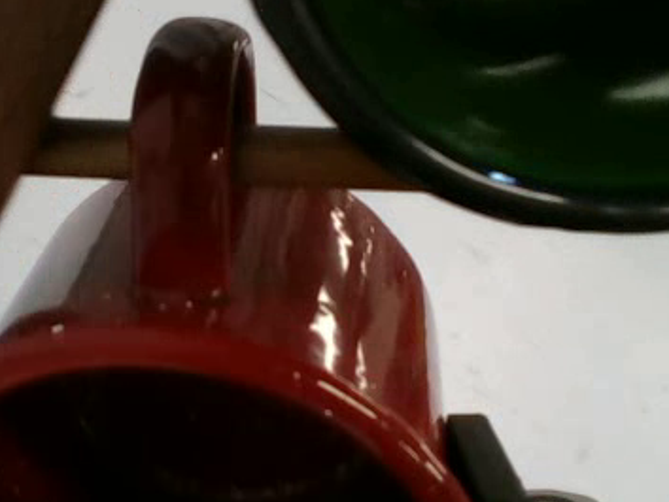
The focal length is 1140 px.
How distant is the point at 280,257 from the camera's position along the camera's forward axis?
151 mm

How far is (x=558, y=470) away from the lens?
0.46 meters

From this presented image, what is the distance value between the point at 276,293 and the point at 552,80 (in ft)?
0.14

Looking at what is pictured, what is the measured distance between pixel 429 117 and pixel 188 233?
0.102ft

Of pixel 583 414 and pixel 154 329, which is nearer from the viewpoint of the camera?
pixel 154 329

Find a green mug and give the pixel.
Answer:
(533,0)

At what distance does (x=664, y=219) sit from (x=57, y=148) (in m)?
0.08

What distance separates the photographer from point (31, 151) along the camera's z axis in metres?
0.16

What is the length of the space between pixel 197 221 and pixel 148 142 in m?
0.01

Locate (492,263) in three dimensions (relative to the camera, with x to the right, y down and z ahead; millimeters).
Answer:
(77, 6, 573)

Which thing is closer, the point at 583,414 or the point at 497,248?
the point at 583,414

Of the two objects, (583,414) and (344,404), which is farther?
(583,414)

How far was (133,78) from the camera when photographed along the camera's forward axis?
53.0cm

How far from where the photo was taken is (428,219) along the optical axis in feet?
1.89

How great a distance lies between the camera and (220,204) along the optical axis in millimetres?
136

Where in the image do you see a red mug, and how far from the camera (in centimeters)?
(250, 304), 13.8 centimeters

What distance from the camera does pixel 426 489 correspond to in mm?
134

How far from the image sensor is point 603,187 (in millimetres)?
129

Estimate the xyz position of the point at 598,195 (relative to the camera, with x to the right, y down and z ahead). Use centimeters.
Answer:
(2.8, -0.6, 12.8)
